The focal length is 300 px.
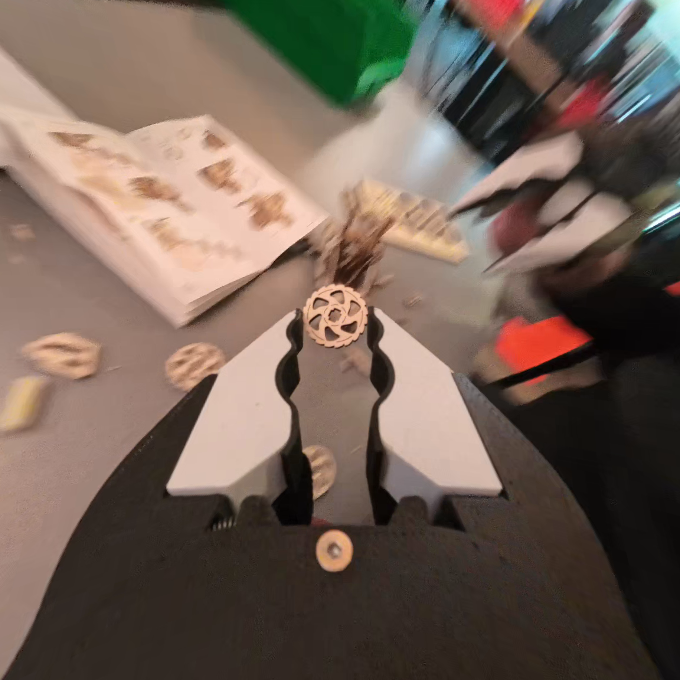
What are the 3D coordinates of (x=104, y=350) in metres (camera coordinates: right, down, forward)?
(-0.144, 0.006, 0.181)

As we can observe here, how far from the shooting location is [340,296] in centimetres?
15.2

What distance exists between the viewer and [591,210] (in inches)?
8.28

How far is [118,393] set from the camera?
175 millimetres

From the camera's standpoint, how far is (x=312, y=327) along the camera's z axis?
0.493 feet

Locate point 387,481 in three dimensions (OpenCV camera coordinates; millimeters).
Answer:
(11, 34, 71)

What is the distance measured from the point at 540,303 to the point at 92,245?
2403mm

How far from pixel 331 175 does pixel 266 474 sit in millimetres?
393

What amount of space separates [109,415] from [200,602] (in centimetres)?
16.7

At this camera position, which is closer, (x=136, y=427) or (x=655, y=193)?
(x=136, y=427)

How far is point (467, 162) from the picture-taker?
630 millimetres

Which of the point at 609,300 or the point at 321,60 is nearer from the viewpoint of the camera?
the point at 609,300

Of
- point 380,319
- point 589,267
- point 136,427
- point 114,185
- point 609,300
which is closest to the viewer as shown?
point 380,319

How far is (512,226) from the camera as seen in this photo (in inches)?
10.68

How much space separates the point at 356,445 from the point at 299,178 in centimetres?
29.6

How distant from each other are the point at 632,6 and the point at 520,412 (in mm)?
2394

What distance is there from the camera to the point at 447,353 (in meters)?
0.334

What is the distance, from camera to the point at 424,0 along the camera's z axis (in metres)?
4.034

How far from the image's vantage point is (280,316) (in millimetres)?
253

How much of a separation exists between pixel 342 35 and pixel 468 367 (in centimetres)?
45.0

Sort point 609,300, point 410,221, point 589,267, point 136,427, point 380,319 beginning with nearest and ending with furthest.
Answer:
point 380,319 → point 136,427 → point 589,267 → point 609,300 → point 410,221

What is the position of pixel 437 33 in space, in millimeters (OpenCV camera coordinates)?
(1125, -3534, 3508)

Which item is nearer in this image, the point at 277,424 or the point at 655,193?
the point at 277,424
